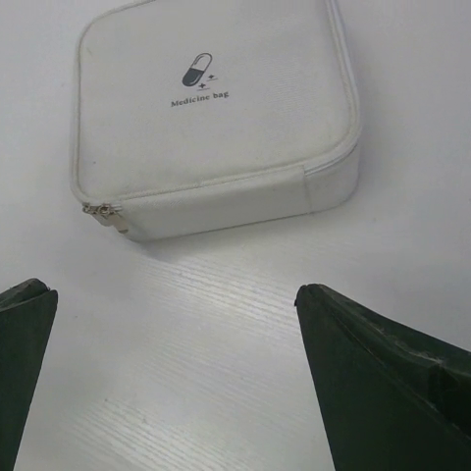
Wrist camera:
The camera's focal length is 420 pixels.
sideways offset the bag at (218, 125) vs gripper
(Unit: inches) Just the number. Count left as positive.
-1.2
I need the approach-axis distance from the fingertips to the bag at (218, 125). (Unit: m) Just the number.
0.213
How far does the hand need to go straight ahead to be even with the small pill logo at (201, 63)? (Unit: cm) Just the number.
27.5
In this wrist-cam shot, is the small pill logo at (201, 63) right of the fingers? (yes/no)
yes
